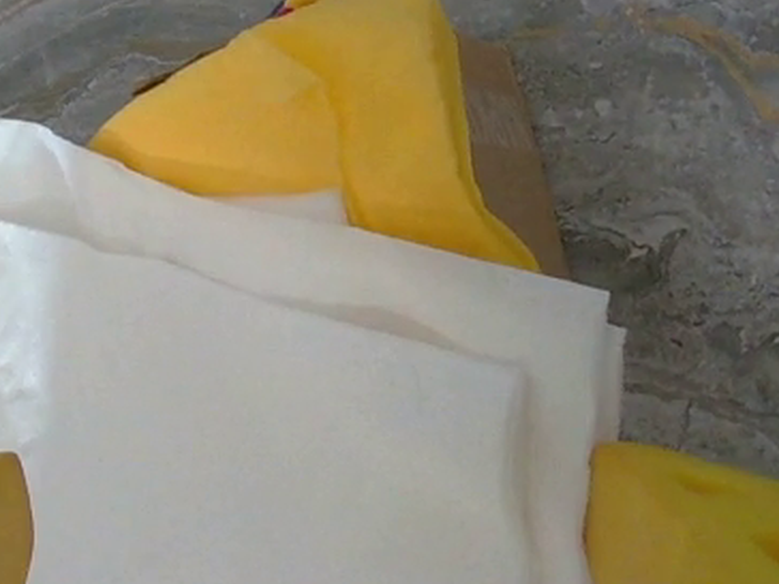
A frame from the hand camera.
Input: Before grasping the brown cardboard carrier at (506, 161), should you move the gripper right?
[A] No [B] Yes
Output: B
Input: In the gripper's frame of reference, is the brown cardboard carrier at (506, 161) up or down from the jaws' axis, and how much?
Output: Up by 0.3 inches.
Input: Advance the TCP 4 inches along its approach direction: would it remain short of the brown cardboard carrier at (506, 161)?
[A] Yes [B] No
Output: B
